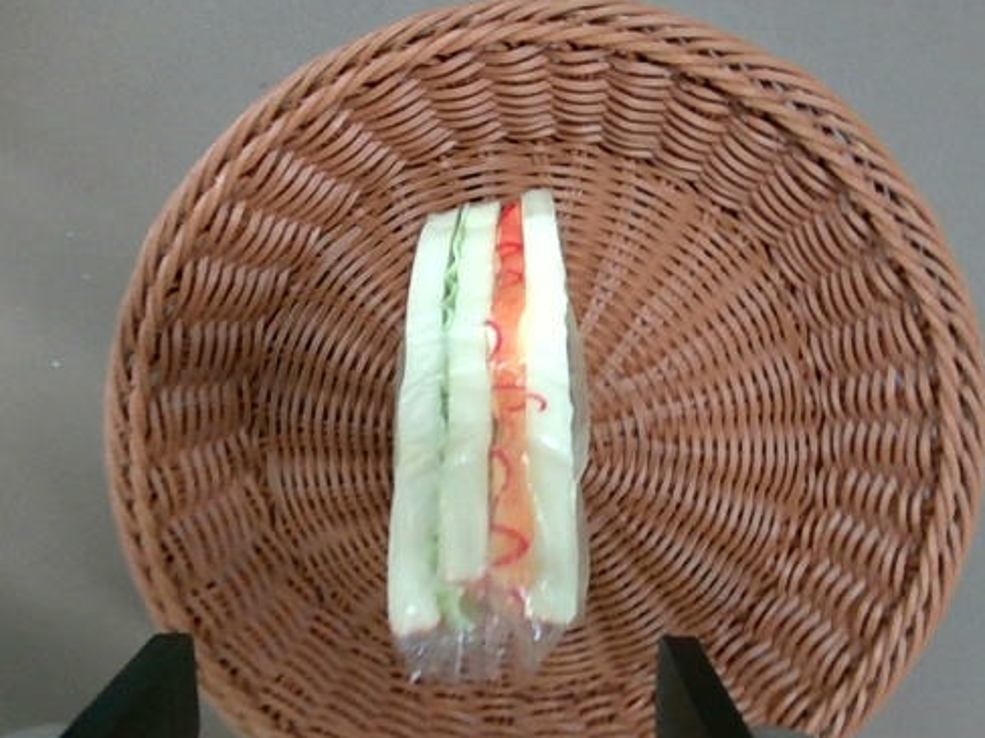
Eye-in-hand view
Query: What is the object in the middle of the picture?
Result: It is a sandwich in clear plastic wrapping.
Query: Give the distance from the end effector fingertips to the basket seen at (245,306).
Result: Roughly 17.0 cm
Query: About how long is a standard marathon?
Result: About 42 kilometres
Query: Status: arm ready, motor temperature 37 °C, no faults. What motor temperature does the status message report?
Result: The motor temperature is 37 °C.
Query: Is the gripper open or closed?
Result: It is open.
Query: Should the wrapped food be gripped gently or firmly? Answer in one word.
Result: Gently
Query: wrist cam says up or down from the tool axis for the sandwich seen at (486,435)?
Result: Up
